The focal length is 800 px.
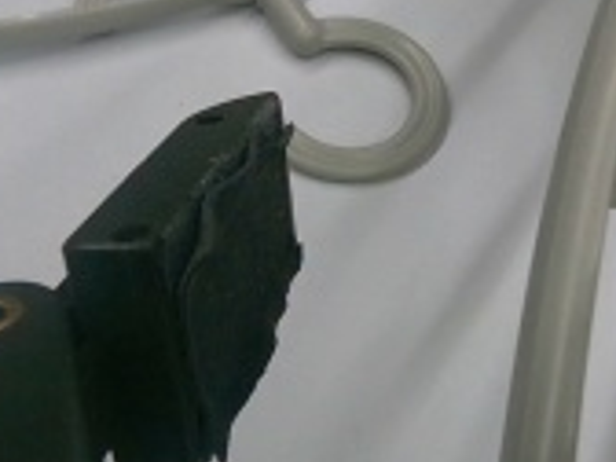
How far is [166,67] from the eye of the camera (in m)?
0.278

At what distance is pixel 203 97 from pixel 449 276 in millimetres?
101

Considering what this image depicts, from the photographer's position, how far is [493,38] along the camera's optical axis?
0.939 feet

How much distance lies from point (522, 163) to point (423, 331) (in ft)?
0.231

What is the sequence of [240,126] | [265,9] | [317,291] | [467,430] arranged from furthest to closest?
[265,9]
[317,291]
[467,430]
[240,126]

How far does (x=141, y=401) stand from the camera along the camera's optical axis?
0.281 feet

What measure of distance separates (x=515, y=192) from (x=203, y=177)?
0.592 ft

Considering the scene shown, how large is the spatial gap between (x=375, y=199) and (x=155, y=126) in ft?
0.241

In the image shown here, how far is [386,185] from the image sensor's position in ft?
0.834

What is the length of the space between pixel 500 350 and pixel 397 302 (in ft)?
0.108

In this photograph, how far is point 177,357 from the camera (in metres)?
0.083

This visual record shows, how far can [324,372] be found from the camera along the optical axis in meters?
0.224

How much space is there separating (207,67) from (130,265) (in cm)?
20.8

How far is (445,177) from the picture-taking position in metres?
0.255

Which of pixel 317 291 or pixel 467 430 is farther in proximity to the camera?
pixel 317 291

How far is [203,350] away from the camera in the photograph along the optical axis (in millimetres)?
86

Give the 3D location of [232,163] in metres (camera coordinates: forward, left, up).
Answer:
(0.094, 0.008, 0.008)

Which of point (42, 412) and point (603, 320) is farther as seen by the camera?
point (603, 320)

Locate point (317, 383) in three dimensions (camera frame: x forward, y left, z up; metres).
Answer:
(0.223, -0.004, -0.041)

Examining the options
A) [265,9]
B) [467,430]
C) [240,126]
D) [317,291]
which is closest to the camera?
[240,126]

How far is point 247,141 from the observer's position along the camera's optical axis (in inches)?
3.84

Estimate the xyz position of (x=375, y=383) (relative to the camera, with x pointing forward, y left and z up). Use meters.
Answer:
(0.222, -0.019, -0.042)

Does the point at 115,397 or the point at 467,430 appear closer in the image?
the point at 115,397
